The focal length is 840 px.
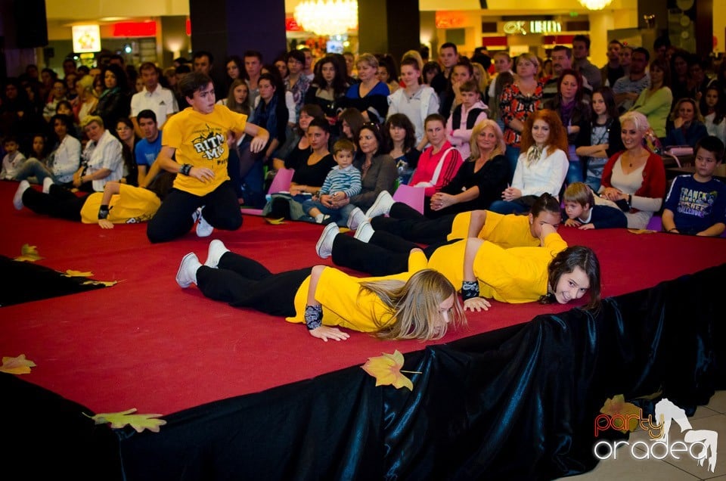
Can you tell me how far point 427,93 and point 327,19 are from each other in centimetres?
964

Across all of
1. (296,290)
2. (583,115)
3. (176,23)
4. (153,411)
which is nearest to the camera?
(153,411)

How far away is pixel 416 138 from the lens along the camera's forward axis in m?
6.81

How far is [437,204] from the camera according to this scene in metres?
5.61

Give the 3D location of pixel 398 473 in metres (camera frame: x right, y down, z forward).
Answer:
(0.13, 0.82, 2.94)

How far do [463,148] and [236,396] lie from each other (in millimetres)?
4300

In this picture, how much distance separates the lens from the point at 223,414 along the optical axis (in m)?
2.56

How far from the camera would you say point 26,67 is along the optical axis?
1574 centimetres

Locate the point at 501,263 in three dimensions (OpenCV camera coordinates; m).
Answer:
(0.61, 0.10, 3.70)

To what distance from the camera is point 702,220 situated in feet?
16.7

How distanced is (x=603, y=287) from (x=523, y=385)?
34.8 inches

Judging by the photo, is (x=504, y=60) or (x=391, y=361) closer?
(x=391, y=361)

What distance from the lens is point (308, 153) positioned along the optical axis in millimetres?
6828

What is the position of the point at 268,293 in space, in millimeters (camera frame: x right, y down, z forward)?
(-420, 233, 3707)

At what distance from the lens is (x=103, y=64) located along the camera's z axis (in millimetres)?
11945

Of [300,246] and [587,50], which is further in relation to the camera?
[587,50]

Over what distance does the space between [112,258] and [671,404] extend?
129 inches

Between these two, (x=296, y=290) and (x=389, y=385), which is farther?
(x=296, y=290)

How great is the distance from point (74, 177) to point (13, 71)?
10.2m

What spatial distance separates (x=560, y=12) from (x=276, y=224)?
17370 millimetres

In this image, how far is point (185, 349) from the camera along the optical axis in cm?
328

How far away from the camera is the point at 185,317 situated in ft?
12.3

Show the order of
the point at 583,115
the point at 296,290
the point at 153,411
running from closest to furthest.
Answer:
the point at 153,411
the point at 296,290
the point at 583,115
